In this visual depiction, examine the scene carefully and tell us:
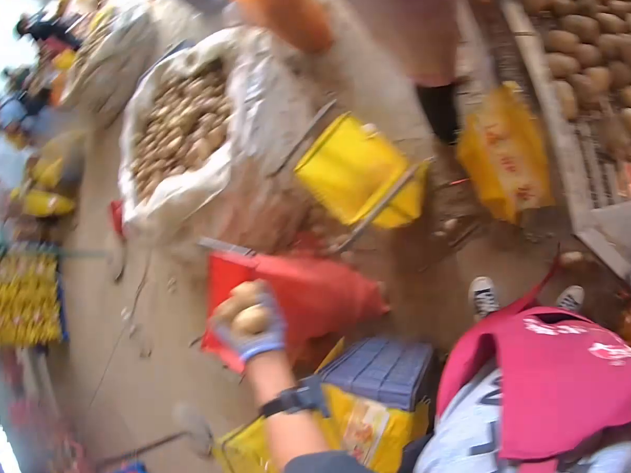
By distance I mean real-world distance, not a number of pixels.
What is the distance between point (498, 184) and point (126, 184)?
1.876 meters

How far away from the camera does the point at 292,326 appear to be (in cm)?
100.2

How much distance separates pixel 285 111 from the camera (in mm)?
1266

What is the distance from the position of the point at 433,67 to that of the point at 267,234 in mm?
905

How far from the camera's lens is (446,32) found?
642mm

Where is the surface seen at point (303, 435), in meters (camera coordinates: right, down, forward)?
(-0.029, 0.277, 0.389)

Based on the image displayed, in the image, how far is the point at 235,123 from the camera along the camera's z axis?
1058 mm

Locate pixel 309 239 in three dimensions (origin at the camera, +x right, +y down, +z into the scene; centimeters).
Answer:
(-2.8, 1.4, 148.9)

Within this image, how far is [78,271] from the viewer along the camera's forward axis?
240.6 cm

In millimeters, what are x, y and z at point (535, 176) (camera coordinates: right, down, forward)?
(622, -172, 753)

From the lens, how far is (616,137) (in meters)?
0.328

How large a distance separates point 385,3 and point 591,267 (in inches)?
43.20

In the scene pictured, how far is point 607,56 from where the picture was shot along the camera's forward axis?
308mm

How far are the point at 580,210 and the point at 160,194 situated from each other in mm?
1354

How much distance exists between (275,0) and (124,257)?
2253 mm

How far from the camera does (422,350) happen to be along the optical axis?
1114mm

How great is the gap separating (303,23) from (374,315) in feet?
4.960

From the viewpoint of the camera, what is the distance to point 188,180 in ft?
3.651
